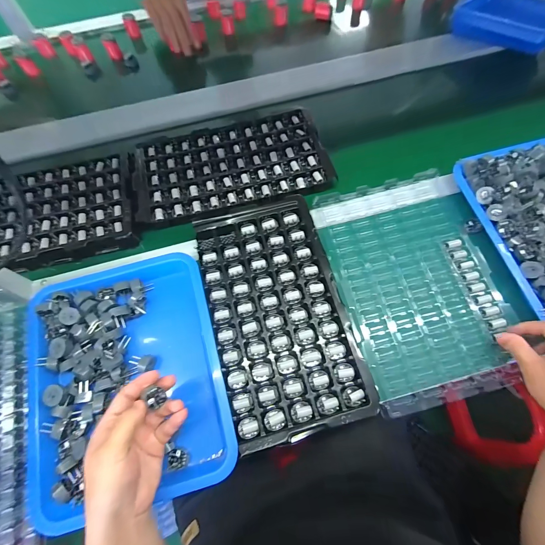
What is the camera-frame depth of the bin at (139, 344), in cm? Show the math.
Edge pixels: (169, 253), (167, 501)
Actual size across the view ≈ 36.3 cm
Size in the image = √((169 - 167)² + (501 - 253)²) = 248 px
Focal length ≈ 290 px
Depth = focal length × actual size / size in the image = 290 × 36.3 / 248 = 42.4 cm
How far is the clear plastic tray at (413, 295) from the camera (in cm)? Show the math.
Edge pixels: (390, 184), (465, 398)
Actual size across the view ≈ 36.3 cm
Size in the image = √((465 - 390)² + (398 - 184)²) = 227 px
Depth = focal length × actual size / size in the image = 290 × 36.3 / 227 = 46.4 cm
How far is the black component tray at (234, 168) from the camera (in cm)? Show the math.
Edge pixels: (135, 190), (322, 146)
Actual size across the view ≈ 36.3 cm
Size in the image = √((322 - 135)² + (190 - 146)²) = 192 px
Depth = focal length × actual size / size in the image = 290 × 36.3 / 192 = 54.8 cm
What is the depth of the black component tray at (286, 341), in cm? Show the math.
Edge pixels: (249, 210), (311, 434)
Actual size across the view ≈ 34.8 cm
Size in the image = √((311 - 249)² + (434 - 210)²) = 232 px
Depth = focal length × actual size / size in the image = 290 × 34.8 / 232 = 43.5 cm
